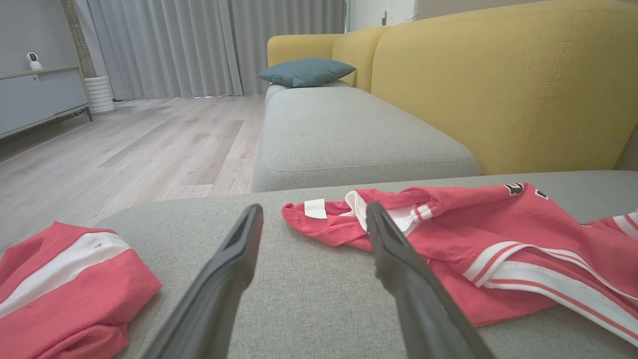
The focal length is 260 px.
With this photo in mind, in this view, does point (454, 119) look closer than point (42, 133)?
Yes

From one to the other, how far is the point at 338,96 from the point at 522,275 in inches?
44.27

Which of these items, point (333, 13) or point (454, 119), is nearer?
point (454, 119)

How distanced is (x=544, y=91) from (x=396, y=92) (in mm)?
715

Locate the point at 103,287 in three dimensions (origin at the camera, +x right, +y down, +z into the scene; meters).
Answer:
(-0.176, 0.088, 0.201)

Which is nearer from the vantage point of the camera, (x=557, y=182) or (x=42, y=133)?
(x=557, y=182)

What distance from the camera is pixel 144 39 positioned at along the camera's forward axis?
311.5 cm

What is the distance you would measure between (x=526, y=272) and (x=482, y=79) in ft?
2.145

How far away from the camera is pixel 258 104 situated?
2955 millimetres

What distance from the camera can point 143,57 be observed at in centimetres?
319.5

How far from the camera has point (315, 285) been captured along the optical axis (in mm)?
241

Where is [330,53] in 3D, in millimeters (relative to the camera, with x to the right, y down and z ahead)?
(116, -1248, 2625)

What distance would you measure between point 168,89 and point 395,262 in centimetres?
406.0

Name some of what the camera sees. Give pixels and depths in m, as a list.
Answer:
- blue cushion [307,70]: 1.626 m

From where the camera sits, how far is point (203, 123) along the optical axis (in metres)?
2.283

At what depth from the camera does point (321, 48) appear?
8.580 feet

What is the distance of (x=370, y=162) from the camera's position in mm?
611

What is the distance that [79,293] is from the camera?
0.640 feet
